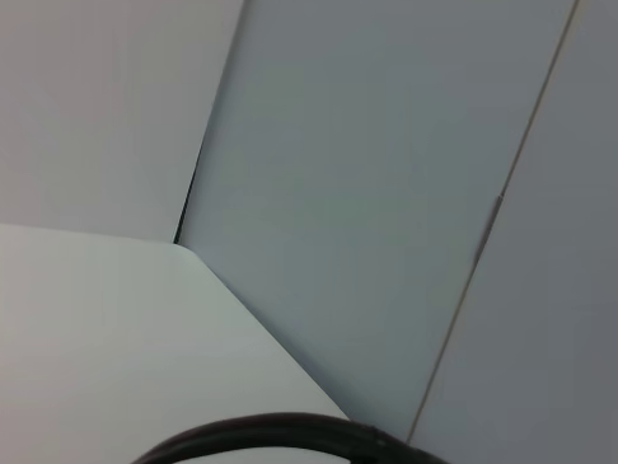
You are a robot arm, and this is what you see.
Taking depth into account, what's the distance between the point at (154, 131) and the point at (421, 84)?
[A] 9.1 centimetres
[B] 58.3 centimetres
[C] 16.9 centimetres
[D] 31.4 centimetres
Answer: D
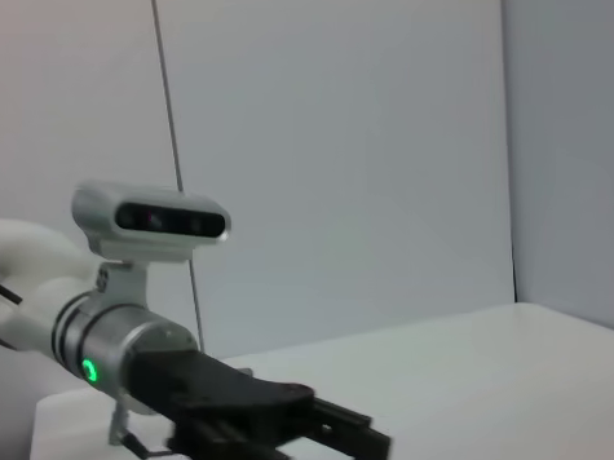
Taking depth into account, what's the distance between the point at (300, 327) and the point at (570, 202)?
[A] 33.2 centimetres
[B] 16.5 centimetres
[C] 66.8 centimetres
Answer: A
